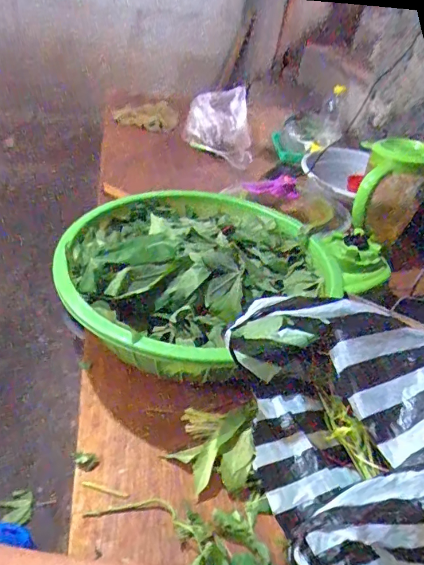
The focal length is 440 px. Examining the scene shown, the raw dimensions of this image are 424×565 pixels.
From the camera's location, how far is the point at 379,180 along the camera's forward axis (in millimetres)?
862

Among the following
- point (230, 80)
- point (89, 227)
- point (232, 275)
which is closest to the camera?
point (232, 275)

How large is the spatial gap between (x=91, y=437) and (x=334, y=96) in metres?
1.078

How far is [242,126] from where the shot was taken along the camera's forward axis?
136.8 cm

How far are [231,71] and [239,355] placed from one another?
90.58 inches

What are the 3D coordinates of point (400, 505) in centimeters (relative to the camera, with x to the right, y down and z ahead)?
(16.8, 19.8, 39.1)

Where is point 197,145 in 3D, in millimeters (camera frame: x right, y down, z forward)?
(-46, -433, 1388)

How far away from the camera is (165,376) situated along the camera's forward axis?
0.558 m

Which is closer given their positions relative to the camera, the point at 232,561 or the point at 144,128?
the point at 232,561

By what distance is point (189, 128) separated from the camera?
1.378 metres

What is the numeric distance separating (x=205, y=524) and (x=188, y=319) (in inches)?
9.77

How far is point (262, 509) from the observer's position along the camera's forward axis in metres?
0.533

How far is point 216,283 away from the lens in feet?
2.018

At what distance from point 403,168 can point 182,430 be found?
0.643m

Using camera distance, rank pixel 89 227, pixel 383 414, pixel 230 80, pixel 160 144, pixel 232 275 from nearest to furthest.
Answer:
pixel 383 414, pixel 232 275, pixel 89 227, pixel 160 144, pixel 230 80

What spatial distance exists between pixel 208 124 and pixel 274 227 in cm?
69.8

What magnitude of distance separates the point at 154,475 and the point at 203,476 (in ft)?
0.203

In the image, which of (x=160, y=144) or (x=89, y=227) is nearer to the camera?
(x=89, y=227)

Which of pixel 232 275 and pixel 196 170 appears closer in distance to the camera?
pixel 232 275

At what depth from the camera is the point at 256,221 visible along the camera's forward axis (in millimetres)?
829

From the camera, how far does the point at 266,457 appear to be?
49.3cm

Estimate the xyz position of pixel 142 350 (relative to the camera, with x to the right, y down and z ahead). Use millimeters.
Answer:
(-82, 81, 522)

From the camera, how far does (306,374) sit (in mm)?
569
